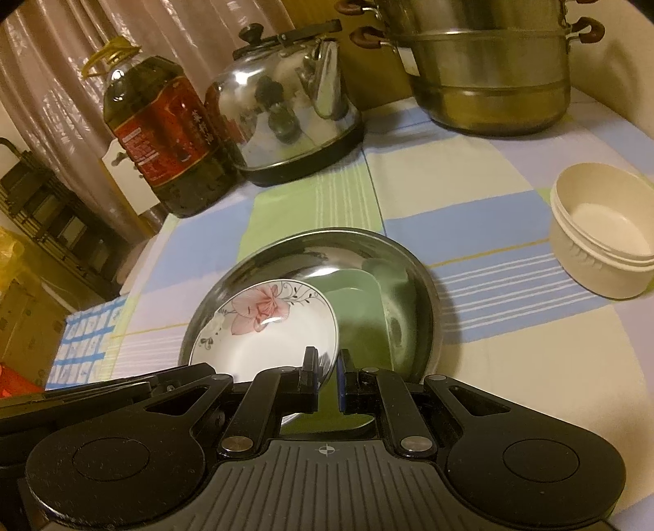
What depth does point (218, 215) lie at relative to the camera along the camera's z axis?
1.514 ft

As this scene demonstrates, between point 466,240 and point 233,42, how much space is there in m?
1.429

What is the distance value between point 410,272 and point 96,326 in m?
1.283

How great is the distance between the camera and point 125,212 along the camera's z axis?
1729 mm

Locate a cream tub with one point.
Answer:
[604,241]

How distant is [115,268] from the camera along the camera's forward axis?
74.64 inches

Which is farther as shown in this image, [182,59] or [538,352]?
[182,59]

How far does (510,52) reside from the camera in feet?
0.734

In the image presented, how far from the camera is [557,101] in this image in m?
0.256

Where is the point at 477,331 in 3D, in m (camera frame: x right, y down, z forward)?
(0.109, 0.035, 0.195)

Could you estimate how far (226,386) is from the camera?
0.284ft

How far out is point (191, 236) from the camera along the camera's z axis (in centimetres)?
45.4

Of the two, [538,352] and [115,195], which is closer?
[538,352]

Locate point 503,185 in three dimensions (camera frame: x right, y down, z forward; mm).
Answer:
(191, -101, 272)

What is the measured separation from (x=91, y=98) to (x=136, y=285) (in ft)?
5.023

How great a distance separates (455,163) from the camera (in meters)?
0.323

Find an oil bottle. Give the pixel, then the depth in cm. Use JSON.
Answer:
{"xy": [163, 135], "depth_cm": 39.1}

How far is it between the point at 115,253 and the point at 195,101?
2055 millimetres

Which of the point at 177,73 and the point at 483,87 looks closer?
the point at 483,87
